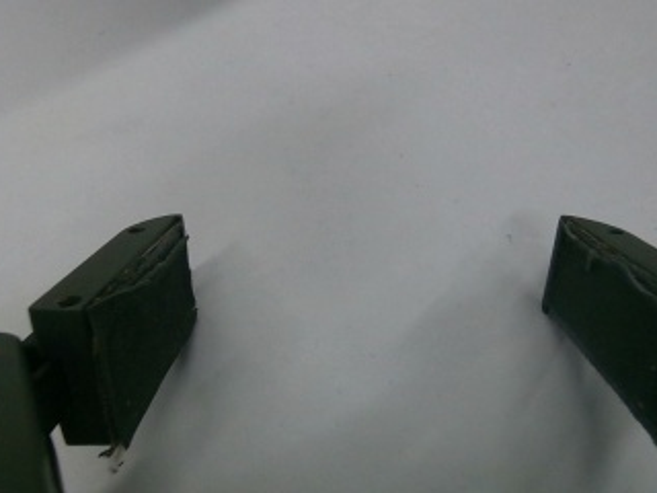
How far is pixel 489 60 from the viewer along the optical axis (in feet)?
0.443

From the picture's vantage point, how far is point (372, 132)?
123 mm

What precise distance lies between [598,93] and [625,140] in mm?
18

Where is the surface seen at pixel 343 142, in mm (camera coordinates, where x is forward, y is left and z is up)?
(122, -4, 28)

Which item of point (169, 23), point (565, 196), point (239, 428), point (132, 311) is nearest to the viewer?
point (132, 311)

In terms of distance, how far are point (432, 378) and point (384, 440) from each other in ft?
0.053

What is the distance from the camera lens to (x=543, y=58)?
13.5 cm

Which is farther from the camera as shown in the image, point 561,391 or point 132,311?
point 561,391

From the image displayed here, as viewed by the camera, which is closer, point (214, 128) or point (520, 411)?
point (520, 411)

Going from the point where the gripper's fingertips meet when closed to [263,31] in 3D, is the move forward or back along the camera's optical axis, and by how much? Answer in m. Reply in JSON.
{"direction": "forward", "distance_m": 0.030}

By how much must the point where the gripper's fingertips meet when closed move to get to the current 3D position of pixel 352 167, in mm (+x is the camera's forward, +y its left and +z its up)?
(7, 7, 23)

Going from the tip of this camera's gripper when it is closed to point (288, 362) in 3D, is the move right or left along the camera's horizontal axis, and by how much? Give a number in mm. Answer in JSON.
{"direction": "left", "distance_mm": 22}

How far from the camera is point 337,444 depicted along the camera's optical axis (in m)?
0.090

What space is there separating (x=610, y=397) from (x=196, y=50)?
0.472ft

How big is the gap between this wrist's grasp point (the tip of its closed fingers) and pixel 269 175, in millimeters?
36

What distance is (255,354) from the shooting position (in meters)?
0.098

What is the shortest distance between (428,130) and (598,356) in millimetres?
73

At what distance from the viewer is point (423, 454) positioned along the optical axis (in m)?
0.088

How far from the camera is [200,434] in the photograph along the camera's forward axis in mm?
91

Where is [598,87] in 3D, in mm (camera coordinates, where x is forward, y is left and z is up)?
(130, -81, 48)

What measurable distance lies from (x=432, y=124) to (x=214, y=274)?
0.072m

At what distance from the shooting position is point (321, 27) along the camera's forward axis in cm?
14.1

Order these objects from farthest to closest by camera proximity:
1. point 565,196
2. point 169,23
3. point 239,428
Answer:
point 169,23 → point 565,196 → point 239,428

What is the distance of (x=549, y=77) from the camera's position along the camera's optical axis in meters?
0.132

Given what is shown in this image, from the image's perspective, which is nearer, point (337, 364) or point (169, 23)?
point (337, 364)

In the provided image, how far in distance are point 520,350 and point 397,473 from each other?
0.038 m

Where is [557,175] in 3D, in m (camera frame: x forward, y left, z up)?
(0.117, -0.061, 0.019)
